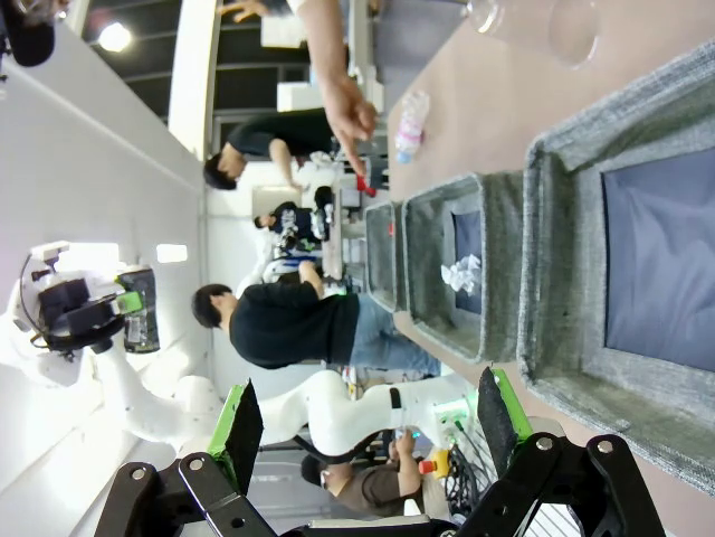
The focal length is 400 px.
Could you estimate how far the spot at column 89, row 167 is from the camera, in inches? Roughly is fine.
Around 97 in.
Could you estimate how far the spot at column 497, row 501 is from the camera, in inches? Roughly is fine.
Around 3 in.
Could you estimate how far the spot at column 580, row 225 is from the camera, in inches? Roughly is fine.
Around 13 in.
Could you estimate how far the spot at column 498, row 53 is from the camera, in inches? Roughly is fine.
Around 19 in.
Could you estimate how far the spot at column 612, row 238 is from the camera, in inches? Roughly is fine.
Around 12 in.
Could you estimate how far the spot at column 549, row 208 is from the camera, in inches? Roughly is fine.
Around 13 in.
